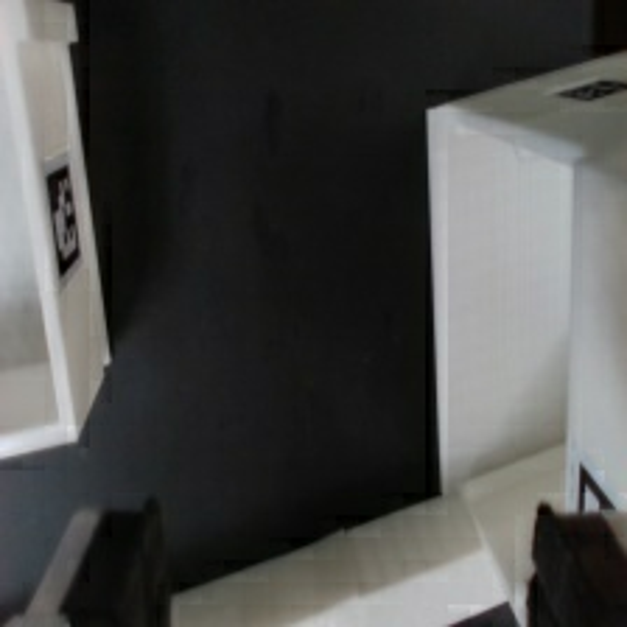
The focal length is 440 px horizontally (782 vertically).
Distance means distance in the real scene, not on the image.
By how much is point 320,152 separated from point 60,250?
10.3cm

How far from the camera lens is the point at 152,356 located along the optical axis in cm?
19.8

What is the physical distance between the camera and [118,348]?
0.639ft

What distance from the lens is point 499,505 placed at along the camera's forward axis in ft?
0.736

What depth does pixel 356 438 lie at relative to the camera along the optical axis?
0.221 metres

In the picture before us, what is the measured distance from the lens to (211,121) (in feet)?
0.607

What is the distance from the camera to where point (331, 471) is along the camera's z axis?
22.2 cm

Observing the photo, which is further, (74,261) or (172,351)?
(172,351)

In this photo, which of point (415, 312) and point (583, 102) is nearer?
point (583, 102)

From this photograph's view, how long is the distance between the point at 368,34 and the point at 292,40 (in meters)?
0.032

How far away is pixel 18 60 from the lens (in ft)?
0.441

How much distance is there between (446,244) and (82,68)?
6.36 inches

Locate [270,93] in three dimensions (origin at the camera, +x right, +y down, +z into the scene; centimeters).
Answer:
(-2.0, -5.1, 18.7)

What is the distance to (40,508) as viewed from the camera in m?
0.201

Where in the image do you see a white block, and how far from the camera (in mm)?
[533,281], 220 mm

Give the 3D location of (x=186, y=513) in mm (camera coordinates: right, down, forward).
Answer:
(-63, 56, 213)

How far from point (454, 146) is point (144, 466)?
0.542ft
